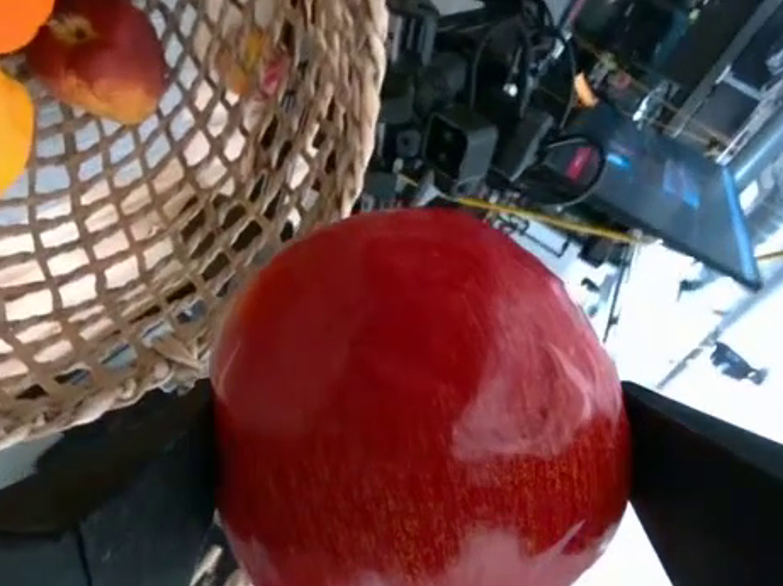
[request] To get my fingers lined up with the red pomegranate at x=418, y=406, which way and how far do I move sideways? Answer in a sentence.
[reply] It's 0.4 centimetres left.
